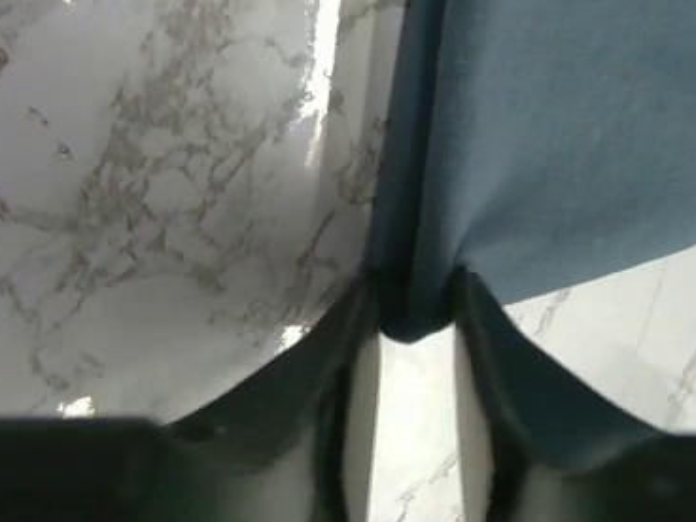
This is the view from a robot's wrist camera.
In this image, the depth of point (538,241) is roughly 17 cm.
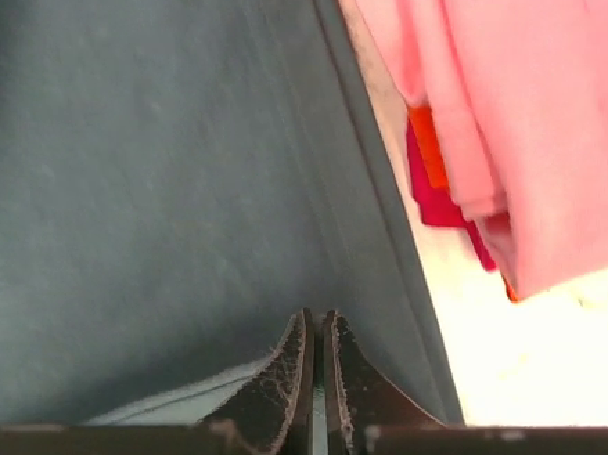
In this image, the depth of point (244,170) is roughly 19 cm.
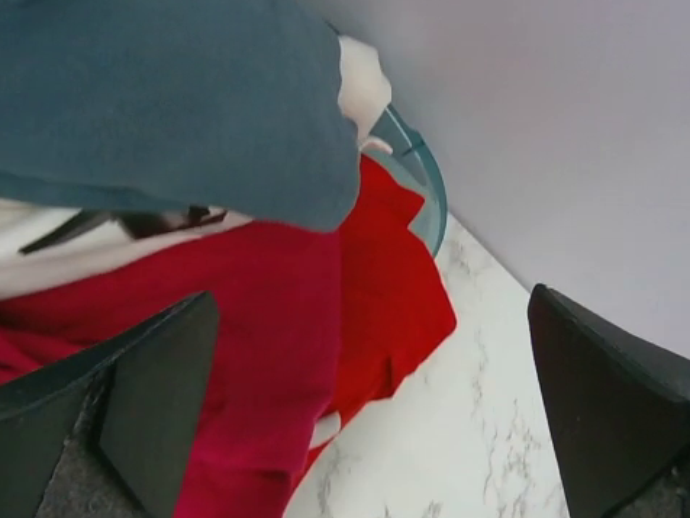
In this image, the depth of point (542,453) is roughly 54 cm.
